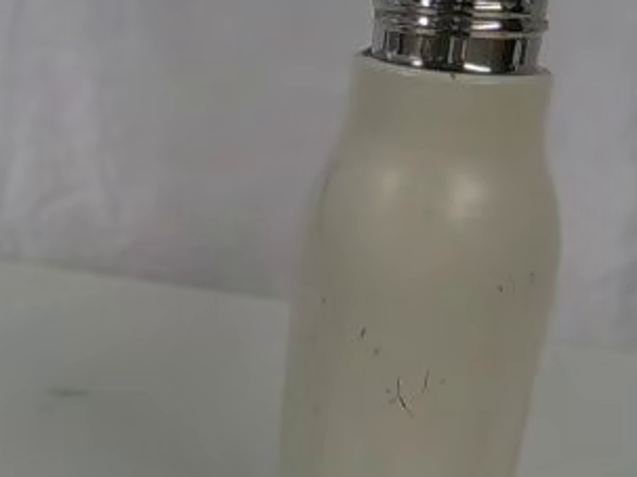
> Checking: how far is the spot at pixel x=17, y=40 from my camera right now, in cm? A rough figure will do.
The camera is separated from the spot at pixel x=17, y=40 by 61 centimetres.
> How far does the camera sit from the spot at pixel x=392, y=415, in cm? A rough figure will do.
From the viewpoint of this photo, the spot at pixel x=392, y=415 is 20 centimetres away.
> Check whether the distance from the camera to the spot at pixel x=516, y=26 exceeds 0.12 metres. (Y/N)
Y
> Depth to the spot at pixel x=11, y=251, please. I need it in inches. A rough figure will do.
The z-distance from the camera to the spot at pixel x=11, y=251 is 26 inches.
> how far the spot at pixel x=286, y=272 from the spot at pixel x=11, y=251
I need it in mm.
As the crow flies, the spot at pixel x=286, y=272 to the spot at pixel x=11, y=251 is 230 millimetres.
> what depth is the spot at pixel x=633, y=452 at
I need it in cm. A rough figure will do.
The distance from the camera to the spot at pixel x=633, y=452 is 43 centimetres.
